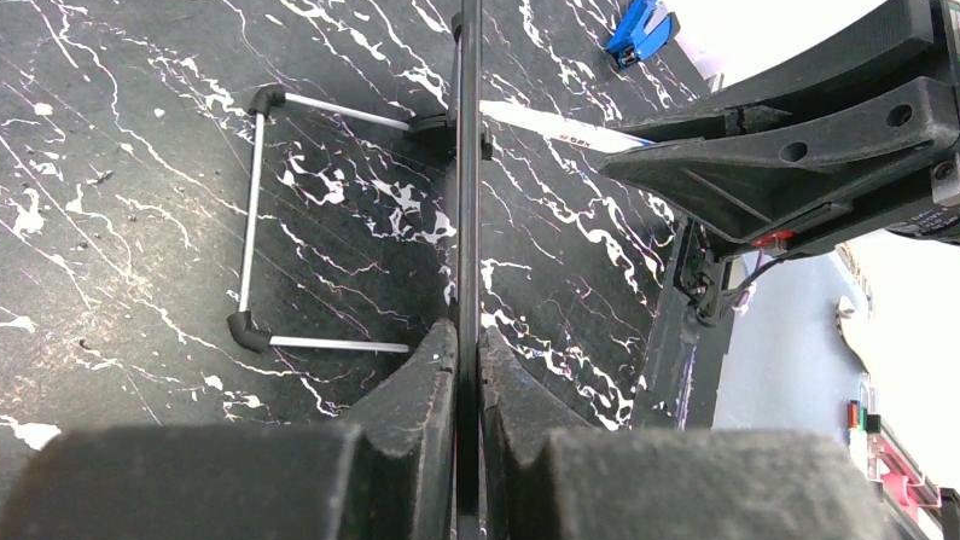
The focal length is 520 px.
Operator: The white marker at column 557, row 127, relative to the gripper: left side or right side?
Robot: Right
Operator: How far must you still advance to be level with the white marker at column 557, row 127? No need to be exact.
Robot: Approx. 12 cm
